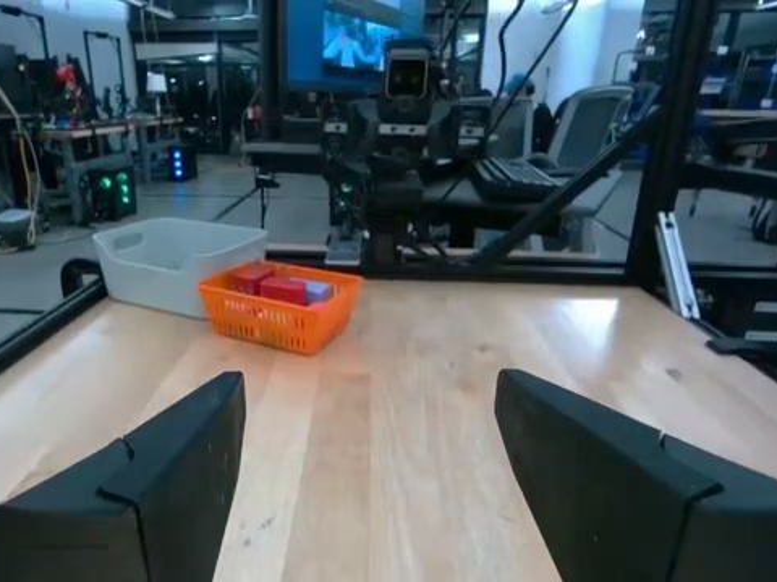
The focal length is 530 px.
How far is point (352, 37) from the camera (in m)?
1.213
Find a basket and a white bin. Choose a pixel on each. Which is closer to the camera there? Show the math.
Basket: pixel (295, 328), depth ≈ 51.9 cm
White bin: pixel (162, 253), depth ≈ 77.1 cm
Comparison: 51.9 < 77.1
Answer: basket
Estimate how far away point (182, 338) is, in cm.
56.7
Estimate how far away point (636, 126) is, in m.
0.653
